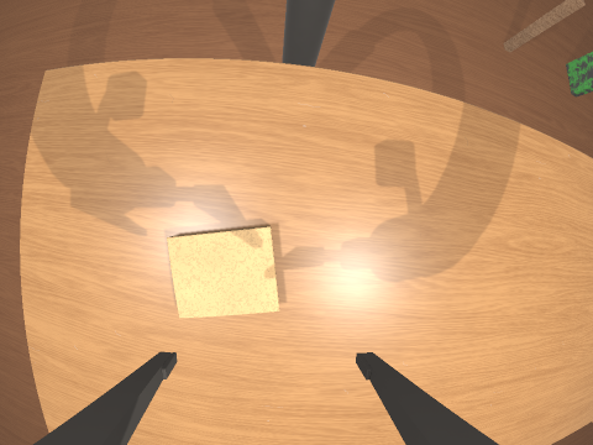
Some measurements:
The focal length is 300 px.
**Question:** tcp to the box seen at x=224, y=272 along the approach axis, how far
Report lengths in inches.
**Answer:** 6

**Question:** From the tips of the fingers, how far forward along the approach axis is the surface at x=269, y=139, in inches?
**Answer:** 7

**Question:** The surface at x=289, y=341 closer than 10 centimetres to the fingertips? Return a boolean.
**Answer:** false

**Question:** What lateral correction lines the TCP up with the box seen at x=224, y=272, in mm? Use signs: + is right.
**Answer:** -44

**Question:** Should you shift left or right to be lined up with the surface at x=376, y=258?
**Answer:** right

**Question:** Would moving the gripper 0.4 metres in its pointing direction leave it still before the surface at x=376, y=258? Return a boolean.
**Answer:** false

